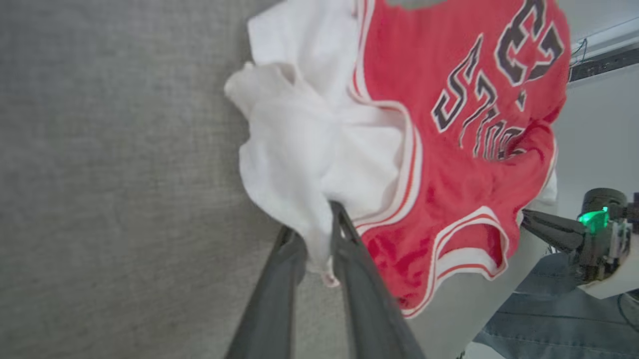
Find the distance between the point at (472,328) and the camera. 26.7 centimeters.
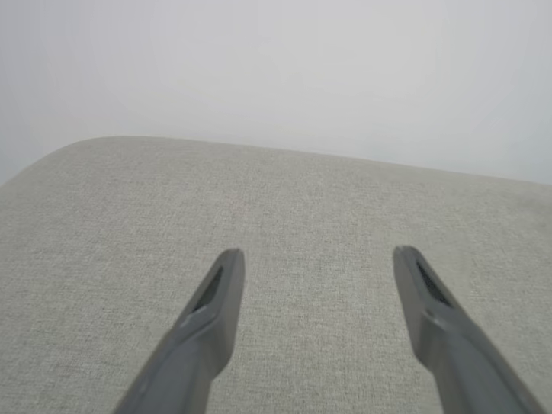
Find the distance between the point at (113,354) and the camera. 23.3 centimeters.
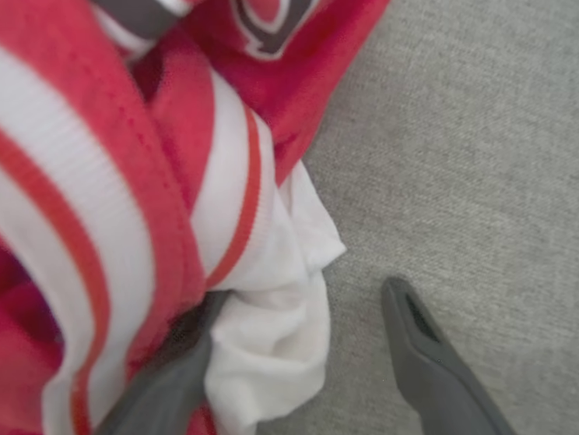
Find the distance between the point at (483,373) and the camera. 9.8 centimeters.
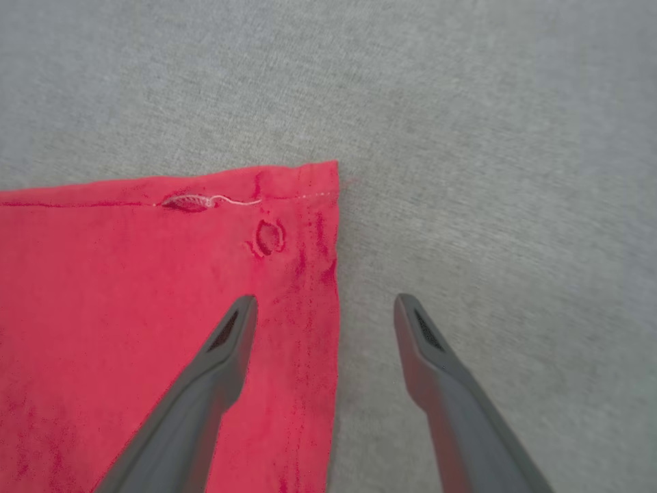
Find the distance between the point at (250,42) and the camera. 18.3 centimeters.
